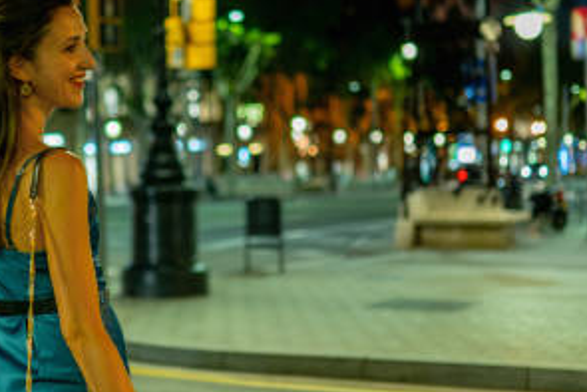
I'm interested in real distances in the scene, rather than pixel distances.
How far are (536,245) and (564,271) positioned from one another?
4713mm

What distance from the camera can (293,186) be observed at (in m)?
55.4

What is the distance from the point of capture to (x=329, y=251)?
2034cm

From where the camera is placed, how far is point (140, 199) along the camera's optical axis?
1265 centimetres

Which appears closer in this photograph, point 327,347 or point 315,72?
point 327,347

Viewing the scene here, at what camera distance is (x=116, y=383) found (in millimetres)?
2242

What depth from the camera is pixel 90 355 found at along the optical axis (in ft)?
7.32

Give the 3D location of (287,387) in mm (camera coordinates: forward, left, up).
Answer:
(8032, 43, -1283)

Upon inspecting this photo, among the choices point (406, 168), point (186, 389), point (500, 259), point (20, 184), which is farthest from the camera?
point (406, 168)

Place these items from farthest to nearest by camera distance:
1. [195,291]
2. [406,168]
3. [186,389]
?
[406,168] > [195,291] > [186,389]

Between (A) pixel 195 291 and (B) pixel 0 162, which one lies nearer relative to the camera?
(B) pixel 0 162

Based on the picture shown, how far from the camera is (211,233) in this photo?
25.8 m

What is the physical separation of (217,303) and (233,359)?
3.24 metres

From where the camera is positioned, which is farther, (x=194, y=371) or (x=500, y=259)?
(x=500, y=259)

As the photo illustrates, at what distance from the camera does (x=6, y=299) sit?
2.34 metres

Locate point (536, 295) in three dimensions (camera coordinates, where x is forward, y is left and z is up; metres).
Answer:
(12.23, -2.45, -1.00)

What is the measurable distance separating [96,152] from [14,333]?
364 inches

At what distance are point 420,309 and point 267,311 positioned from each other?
4.67 ft

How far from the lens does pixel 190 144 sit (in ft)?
200

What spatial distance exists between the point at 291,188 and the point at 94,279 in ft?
181

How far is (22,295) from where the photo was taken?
2331 mm

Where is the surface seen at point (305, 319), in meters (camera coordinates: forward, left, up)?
(10.53, -0.10, -1.09)

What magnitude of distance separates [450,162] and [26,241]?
19072 mm
